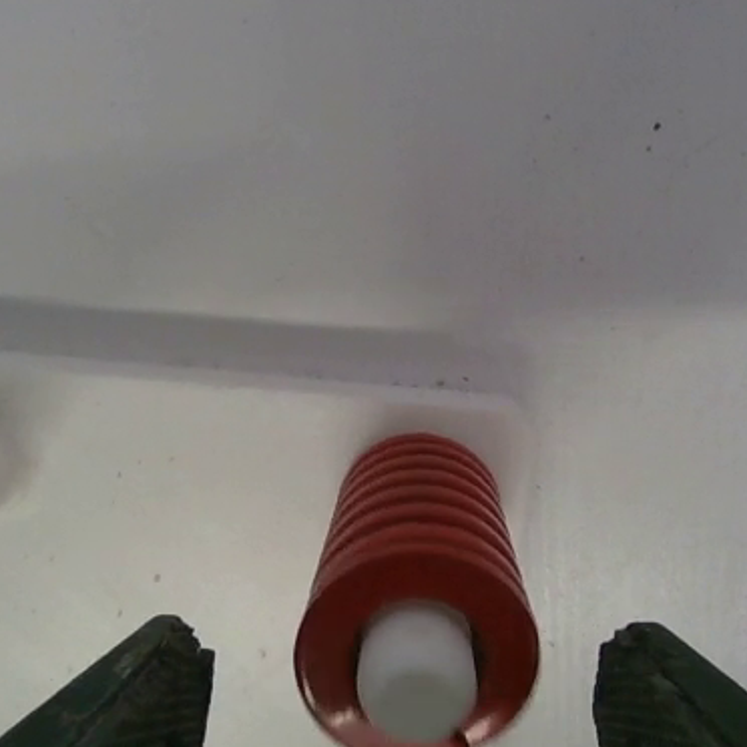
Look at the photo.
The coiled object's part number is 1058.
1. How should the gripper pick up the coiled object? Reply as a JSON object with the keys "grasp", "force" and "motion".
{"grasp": "close the jaws on opposite sides of the coils", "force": "gentle, so the coils are not bent", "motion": "lift slowly along the line of the post it sits around"}
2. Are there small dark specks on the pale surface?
Yes, several small dark specks are scattered on it.
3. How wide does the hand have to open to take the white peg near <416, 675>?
I'd put it at 0.014 m.
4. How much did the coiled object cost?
Can't tell from the photo.
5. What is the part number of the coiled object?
The coiled object's part number is 1058.
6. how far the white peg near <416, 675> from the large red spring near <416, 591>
It's about 0.010 m.
